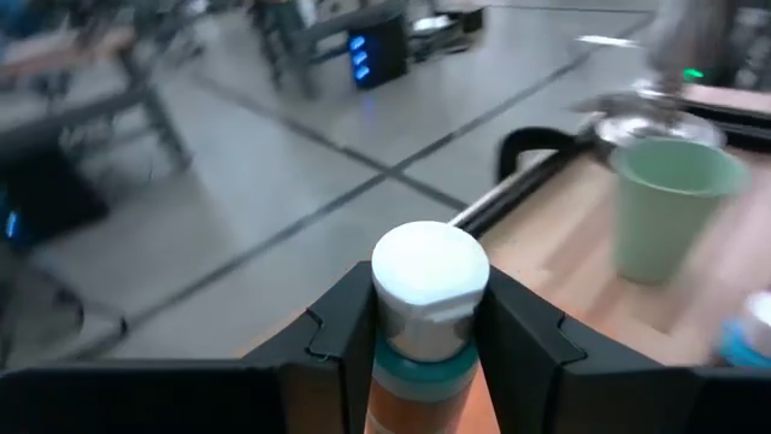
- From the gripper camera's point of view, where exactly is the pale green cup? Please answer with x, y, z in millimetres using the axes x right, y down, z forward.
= (246, -38, 327)
